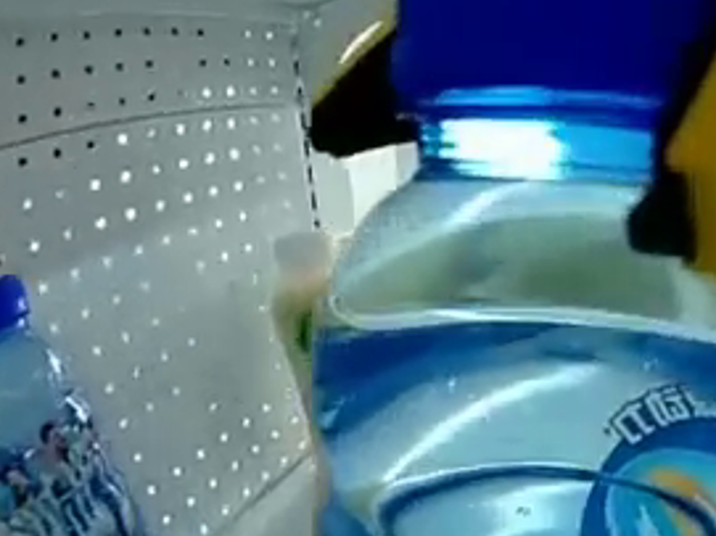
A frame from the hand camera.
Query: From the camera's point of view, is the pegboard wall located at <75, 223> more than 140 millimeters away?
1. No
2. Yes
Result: 2
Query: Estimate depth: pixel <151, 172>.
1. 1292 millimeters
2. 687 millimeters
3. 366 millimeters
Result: 3
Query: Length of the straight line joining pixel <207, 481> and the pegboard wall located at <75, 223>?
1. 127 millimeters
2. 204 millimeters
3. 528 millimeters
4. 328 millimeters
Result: 2
